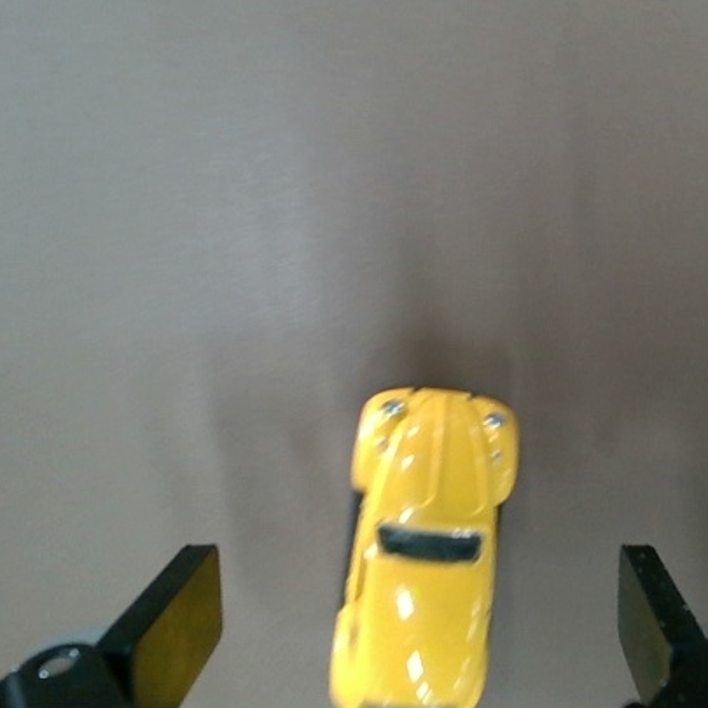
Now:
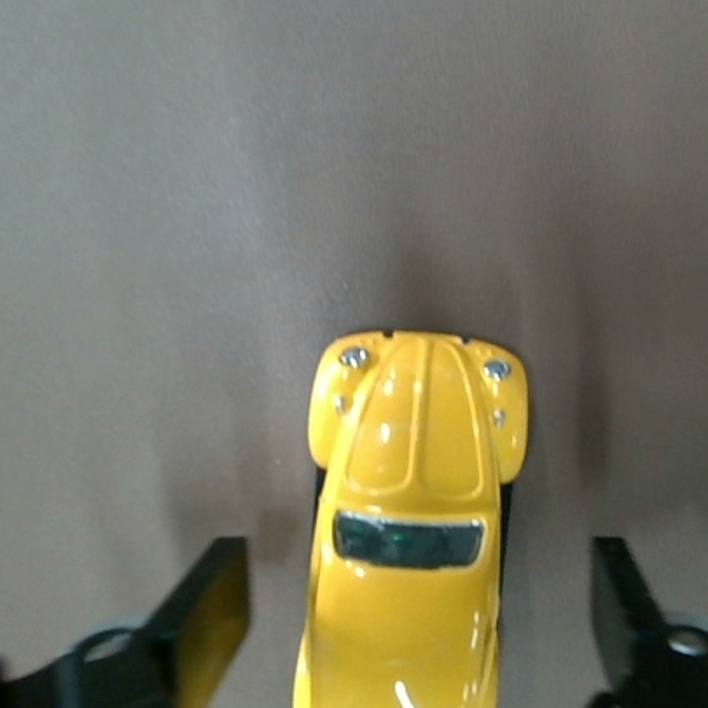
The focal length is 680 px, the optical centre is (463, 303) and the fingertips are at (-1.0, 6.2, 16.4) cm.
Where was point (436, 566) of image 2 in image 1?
[448, 564]
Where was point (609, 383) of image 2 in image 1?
[579, 429]
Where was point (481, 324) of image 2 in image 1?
[483, 383]
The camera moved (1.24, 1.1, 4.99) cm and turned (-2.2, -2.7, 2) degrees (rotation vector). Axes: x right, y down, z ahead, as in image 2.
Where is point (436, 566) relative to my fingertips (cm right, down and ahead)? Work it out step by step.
Same point in image 1: (448, 564)
Lens distortion: small
Without the rotation = (448, 564) rotated by (2.2, 2.7, -2) degrees = (489, 534)
Parallax in x = 489 − 436 = 53 px
Pixels from centre = 489 − 463 = 26 px
Depth = (focal length × move right − pixels from centre × move ahead) ÷ parallax = (680 × 1.24 − 26 × 4.99) ÷ 53 = (843.2 − 129.74) ÷ 53 = 713.46 ÷ 53 = 13.5 cm
Right of the camera = (x − centre x) × depth ÷ focal length = (436 − 463) × 13.5 ÷ 680 = -0.5 cm
Down from the camera = (y − centre y) × depth ÷ focal length = (566 − 303) × 13.5 ÷ 680 = 5.2 cm
From the fingertips = (right, down, depth) − fingertips = (-0.5, 5.2, 13.5) − (-1.0, 6.2, 16.4) = (0.5, -1.0, -2.9) cm
Would the fingertips close on that exact spot? maybe
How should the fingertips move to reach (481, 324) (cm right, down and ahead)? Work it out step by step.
Same point in image 1: (483, 383)
Lens distortion: small
Without the rotation = (483, 383) rotated by (2.2, 2.7, -2) degrees = (517, 356)
Parallax in x = 517 − 481 = 36 px
Pixels from centre = 517 − 463 = 54 px
Depth = (focal length × move right − pixels from centre × move ahead) ÷ parallax = (680 × 1.24 − 54 × 4.99) ÷ 36 = (843.2 − 269.46) ÷ 36 = 573.74 ÷ 36 = 15.9 cm
Right of the camera = (x − centre x) × depth ÷ focal length = (481 − 463) × 15.9 ÷ 680 = 0.4 cm
Down from the camera = (y − centre y) × depth ÷ focal length = (324 − 303) × 15.9 ÷ 680 = 0.5 cm
From the fingertips = (right, down, depth) − fingertips = (0.4, 0.5, 15.9) − (-1.0, 6.2, 16.4) = (1.4, -5.7, -0.5) cm
Would the fingertips close on that exact spot? no
